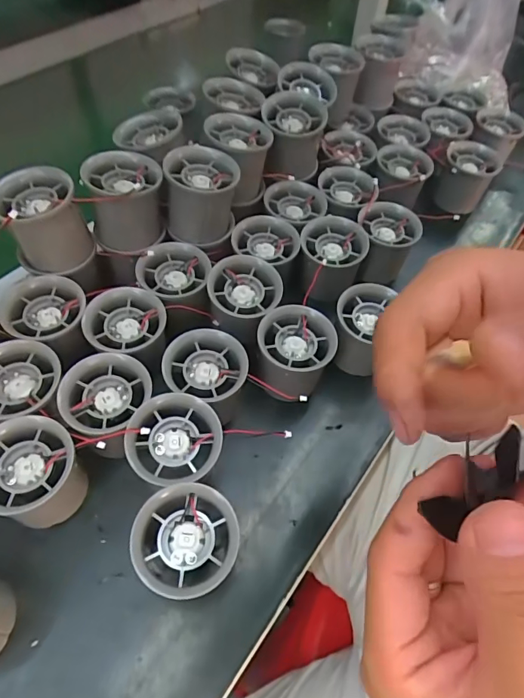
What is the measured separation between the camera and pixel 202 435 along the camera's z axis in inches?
10.89

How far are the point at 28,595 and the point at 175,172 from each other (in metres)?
0.292

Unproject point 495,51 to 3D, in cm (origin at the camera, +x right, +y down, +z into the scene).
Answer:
(30.1, -38.5, 57.6)

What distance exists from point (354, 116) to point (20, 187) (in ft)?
1.178

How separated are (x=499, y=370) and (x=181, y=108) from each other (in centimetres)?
45.7

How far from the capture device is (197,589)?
0.230 metres

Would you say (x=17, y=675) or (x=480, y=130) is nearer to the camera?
(x=17, y=675)

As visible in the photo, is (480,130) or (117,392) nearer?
(117,392)

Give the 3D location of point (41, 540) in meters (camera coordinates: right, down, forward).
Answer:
(-0.138, 0.120, 0.279)

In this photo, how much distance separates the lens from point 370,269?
0.408 meters

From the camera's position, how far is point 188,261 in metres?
0.356

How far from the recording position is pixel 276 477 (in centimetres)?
31.8

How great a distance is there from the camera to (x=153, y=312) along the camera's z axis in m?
0.324

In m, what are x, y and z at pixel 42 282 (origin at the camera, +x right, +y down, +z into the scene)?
(-0.159, -0.048, 0.323)

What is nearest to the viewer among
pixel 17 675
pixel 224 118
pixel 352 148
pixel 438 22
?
pixel 17 675

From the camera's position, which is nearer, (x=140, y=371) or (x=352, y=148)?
(x=140, y=371)

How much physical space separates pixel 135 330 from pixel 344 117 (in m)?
0.349

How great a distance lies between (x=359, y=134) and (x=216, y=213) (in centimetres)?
19.7

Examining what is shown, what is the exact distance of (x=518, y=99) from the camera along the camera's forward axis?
0.673 metres

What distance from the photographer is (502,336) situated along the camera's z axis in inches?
6.32

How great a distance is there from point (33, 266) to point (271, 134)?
215mm

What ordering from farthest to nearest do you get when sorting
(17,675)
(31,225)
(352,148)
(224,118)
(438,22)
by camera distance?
(438,22) → (352,148) → (224,118) → (31,225) → (17,675)

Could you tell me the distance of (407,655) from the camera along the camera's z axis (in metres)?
0.141
